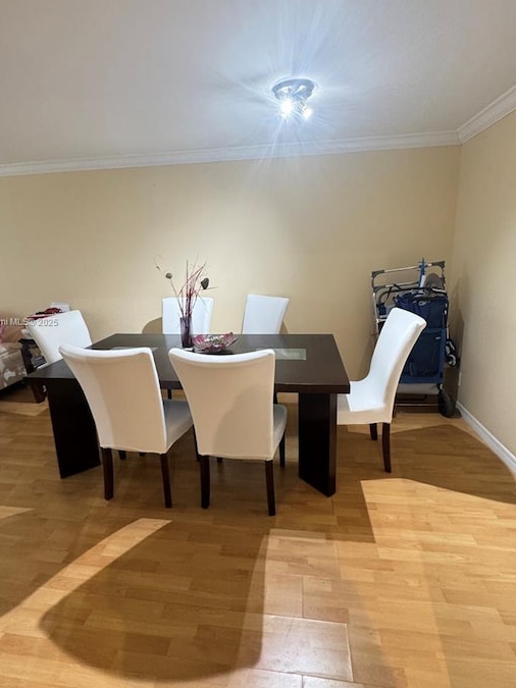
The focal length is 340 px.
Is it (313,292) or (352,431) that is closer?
(352,431)

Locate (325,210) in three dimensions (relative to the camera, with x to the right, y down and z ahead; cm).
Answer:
(62, -123, 306)

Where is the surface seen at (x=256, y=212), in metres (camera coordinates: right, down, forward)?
(-0.02, -1.25, 3.14)

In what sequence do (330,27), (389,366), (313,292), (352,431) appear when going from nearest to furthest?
(330,27) < (389,366) < (352,431) < (313,292)

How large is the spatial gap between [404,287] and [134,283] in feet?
8.58

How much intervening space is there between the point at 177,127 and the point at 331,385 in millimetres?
2228

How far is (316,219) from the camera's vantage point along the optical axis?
3.09 meters

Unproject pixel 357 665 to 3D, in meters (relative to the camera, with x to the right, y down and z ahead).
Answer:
(0.34, 1.09, 1.25)

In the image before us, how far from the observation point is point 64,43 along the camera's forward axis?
4.67ft

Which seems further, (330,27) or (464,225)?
(464,225)

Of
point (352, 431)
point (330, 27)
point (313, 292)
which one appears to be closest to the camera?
point (330, 27)

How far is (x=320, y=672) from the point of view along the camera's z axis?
1231 mm

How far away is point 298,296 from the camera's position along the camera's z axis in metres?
3.28

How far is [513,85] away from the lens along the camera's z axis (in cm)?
195

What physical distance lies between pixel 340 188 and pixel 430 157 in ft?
2.55

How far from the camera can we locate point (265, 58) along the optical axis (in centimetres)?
159

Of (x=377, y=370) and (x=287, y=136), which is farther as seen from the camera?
(x=287, y=136)

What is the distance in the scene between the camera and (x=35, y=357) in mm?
3538

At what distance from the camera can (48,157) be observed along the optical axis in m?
3.14

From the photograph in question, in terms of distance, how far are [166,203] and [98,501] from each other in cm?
260

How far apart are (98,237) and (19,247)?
0.96 m

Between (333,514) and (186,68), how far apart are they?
97.4 inches

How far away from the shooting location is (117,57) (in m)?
1.55
